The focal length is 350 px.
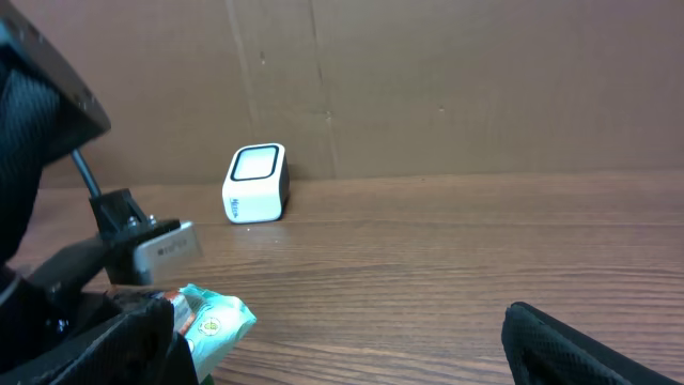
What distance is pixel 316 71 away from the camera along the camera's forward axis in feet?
1.88

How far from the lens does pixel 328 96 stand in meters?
0.59

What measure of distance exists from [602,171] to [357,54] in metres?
0.42

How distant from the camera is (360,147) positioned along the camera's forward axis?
611 mm

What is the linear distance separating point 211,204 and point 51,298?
18.61 inches

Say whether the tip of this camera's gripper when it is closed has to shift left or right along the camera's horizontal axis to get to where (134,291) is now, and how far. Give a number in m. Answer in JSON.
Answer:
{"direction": "left", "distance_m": 0.122}

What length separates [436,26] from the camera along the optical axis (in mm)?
504

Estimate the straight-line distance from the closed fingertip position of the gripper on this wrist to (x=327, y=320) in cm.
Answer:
25.9

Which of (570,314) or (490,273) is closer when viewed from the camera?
(570,314)

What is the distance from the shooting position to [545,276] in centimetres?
35.0

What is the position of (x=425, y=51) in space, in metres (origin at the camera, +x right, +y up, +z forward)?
(0.131, 0.210, 0.522)

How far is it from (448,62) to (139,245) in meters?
0.48

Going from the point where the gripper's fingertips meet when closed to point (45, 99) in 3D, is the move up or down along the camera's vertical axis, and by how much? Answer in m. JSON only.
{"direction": "up", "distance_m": 0.065}

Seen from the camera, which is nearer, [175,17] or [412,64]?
[412,64]

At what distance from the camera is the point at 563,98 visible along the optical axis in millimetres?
505

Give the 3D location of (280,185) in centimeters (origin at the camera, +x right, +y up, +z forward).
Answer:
(-8.8, 0.9, 52.5)

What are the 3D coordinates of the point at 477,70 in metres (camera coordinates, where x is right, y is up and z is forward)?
(0.206, 0.181, 0.516)

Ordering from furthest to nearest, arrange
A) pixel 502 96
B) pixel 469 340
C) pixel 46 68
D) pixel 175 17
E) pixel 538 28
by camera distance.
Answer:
pixel 175 17 > pixel 502 96 > pixel 538 28 > pixel 469 340 > pixel 46 68

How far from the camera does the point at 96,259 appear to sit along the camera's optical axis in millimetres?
189

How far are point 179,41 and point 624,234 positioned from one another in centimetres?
71.8

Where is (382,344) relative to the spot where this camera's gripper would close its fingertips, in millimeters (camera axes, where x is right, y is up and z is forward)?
(38, -100, 208)

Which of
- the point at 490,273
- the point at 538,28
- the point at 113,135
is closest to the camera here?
the point at 490,273

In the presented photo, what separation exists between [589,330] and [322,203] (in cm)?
37.8

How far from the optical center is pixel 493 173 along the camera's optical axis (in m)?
0.58

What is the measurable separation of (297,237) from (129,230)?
0.28m

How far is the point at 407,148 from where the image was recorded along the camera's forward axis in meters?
0.59
